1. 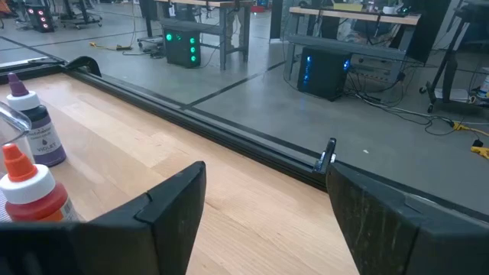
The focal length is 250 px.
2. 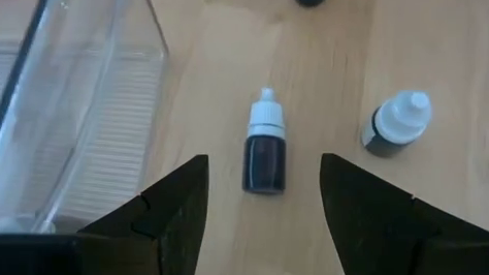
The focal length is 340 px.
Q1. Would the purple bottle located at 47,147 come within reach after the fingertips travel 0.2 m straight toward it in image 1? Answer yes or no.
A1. No

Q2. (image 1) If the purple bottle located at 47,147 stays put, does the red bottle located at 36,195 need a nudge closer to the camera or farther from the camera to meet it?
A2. farther

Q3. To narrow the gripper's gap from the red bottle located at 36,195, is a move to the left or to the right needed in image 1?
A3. left

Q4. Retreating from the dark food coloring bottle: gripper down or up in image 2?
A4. up

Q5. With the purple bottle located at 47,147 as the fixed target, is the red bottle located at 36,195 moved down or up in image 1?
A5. up

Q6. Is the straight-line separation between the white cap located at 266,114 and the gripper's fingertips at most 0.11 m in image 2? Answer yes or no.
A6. Yes

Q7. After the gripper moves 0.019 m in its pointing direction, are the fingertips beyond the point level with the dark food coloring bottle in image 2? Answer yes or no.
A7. No

